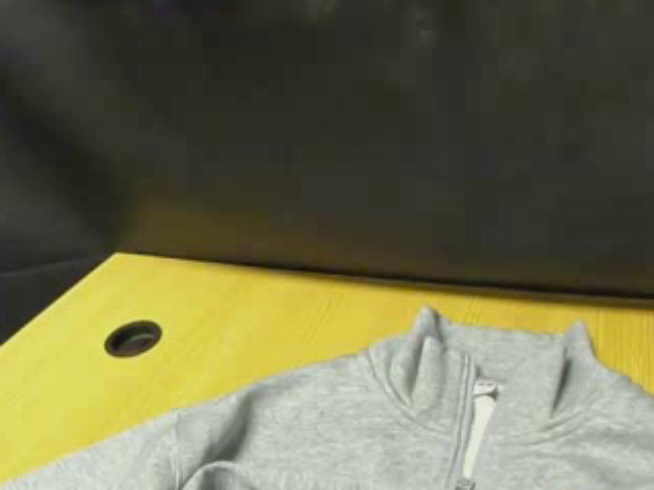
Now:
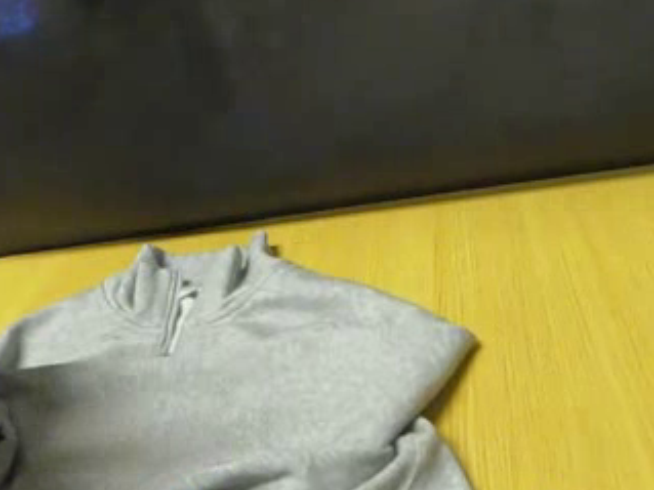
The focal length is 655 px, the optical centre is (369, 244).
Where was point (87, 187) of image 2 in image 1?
[356, 212]
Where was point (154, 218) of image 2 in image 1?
[421, 263]
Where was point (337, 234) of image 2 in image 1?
out of view
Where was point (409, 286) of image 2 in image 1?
out of view
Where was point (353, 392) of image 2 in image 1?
out of view
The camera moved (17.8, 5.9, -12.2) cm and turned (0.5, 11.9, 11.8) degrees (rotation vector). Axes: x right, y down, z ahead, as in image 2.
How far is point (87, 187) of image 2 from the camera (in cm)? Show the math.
In image 1: (356, 212)
Lens distortion: too large to triangulate
Depth ≈ 67.3 cm
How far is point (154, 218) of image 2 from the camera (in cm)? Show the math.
In image 1: (421, 263)
Lens distortion: too large to triangulate
Depth ≈ 69.4 cm
